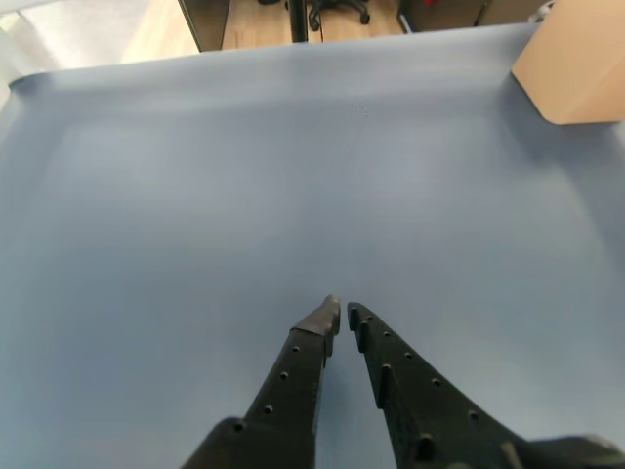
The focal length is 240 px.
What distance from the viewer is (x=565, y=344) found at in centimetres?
14.5

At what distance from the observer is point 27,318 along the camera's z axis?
0.175 meters

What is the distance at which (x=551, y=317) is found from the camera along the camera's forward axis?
151mm

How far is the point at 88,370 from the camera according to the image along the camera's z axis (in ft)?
0.519

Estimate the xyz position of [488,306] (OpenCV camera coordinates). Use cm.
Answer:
(11.9, 4.7, 15.6)

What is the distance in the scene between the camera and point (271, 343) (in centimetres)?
15.7

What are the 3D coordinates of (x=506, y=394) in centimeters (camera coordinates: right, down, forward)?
(11.7, 9.3, 13.8)

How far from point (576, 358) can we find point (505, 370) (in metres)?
0.046

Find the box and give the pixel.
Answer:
(576, 60)

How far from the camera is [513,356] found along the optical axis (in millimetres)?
145

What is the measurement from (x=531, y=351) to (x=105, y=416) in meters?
0.265

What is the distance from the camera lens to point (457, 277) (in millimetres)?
163

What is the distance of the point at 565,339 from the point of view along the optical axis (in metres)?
0.146

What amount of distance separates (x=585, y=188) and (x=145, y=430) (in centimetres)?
35.0

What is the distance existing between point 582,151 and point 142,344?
14.54 inches
